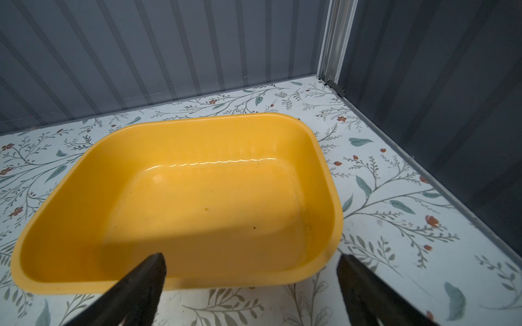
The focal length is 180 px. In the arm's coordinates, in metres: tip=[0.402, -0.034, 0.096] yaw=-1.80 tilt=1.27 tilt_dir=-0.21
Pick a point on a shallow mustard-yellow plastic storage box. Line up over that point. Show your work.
Shallow mustard-yellow plastic storage box: at (216, 191)
Going straight down, the gripper lands at: (261, 303)
Error right in the picture ≈ -0.055 m
Error up in the picture ≈ 0.109 m
Picture right, in the arm's axes = (cos(yaw), sin(yaw)) = (cos(-1.80), sin(-1.80)) = (-0.227, -0.974)
Picture up, in the arm's axes = (-sin(yaw), cos(yaw)) = (0.974, -0.227)
Move = error right × picture right + error up × picture up = -0.055 × (-0.227, -0.974) + 0.109 × (0.974, -0.227) = (0.119, 0.029) m
Target = tip + move = (0.402, -0.034) + (0.119, 0.029) = (0.521, -0.005) m
Length of the move = √(0.119² + 0.029²) = 0.122 m
Lined up before moving (within 0.02 m)? 0.122 ≥ 0.02, so no
